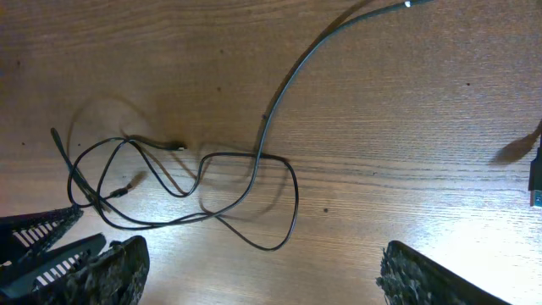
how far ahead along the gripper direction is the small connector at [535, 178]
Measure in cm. 13.0 centimeters
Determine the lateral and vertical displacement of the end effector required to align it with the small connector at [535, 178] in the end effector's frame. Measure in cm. right: 22.5 centimeters, down: 4.5 centimeters
